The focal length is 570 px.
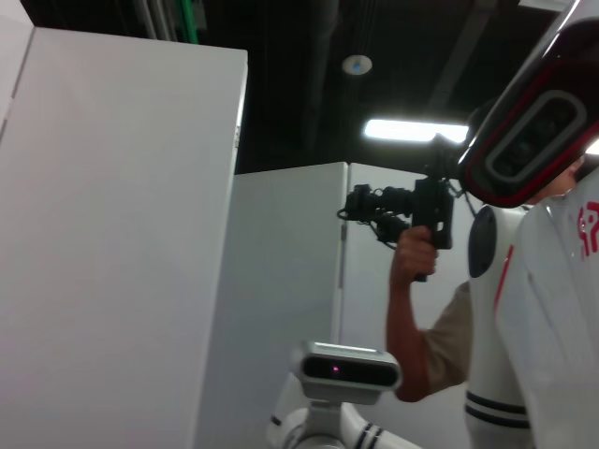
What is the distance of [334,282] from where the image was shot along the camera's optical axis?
1.449 m

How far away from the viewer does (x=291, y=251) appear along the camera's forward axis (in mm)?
1532

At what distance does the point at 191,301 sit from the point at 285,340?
59.5cm

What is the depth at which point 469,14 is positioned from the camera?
3.271 meters

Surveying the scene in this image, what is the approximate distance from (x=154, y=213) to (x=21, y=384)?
0.308 metres

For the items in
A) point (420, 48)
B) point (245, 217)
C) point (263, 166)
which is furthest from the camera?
point (263, 166)

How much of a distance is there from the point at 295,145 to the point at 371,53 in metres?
1.170

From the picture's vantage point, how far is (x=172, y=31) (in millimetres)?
2513

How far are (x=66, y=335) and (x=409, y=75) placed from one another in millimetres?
3456

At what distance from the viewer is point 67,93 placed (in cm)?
95.6

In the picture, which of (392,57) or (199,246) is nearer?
(199,246)

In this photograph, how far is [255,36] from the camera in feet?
10.624

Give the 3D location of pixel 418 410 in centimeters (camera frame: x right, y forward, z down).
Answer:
(28.7, 131.4, 41.9)

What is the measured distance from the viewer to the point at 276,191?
164.5 centimetres

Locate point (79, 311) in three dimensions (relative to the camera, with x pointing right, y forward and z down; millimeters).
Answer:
(-316, 849, 124)

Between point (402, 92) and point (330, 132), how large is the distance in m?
0.760

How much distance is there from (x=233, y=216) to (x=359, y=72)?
2430 millimetres

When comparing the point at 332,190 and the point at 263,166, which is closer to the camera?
the point at 332,190

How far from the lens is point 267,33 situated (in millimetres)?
3262

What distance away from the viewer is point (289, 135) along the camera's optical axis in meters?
4.574

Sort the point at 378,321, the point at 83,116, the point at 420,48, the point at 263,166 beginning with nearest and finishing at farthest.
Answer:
1. the point at 83,116
2. the point at 378,321
3. the point at 420,48
4. the point at 263,166

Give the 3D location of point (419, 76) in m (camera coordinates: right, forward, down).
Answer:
(0.860, 3.894, -1.029)

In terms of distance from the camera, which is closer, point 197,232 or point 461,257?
point 197,232
